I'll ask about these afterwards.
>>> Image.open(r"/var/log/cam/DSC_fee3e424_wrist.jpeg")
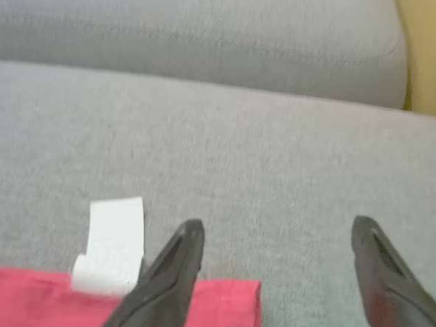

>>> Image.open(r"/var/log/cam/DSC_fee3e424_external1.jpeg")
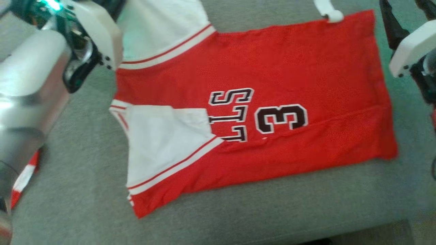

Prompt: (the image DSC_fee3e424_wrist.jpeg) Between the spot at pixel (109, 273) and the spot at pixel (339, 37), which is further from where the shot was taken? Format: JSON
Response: {"answer": "spot at pixel (339, 37)"}

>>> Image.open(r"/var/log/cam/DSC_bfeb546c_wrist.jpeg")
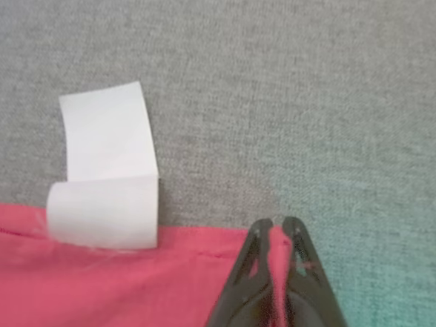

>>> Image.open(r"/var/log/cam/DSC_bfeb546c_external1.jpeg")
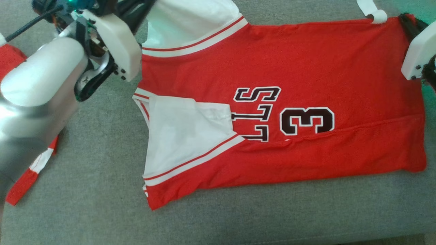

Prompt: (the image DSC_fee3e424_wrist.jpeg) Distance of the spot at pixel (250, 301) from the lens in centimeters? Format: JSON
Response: {"answer_cm": 15.2}

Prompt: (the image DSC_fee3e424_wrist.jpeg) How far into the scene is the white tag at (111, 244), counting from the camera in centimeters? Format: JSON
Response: {"answer_cm": 18.0}

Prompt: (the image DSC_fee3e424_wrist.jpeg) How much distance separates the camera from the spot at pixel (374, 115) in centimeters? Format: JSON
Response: {"answer_cm": 28.4}

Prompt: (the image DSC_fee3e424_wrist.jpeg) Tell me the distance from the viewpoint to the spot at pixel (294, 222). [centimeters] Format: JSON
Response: {"answer_cm": 19.4}

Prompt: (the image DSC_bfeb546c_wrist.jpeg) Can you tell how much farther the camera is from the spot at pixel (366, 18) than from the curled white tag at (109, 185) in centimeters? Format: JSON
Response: {"answer_cm": 4.0}

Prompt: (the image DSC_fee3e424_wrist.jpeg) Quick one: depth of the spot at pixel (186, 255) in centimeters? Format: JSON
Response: {"answer_cm": 9.4}

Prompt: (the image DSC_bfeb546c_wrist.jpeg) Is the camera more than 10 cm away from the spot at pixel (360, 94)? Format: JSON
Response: {"answer": true}

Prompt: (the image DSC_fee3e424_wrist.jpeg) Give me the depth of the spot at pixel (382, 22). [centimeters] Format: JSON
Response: {"answer_cm": 41.7}

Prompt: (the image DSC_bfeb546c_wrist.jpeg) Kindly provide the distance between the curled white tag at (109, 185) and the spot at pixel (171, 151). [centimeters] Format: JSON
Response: {"answer_cm": 2.1}

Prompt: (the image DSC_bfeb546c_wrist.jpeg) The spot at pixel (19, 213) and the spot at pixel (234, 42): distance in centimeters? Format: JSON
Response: {"answer_cm": 9.1}

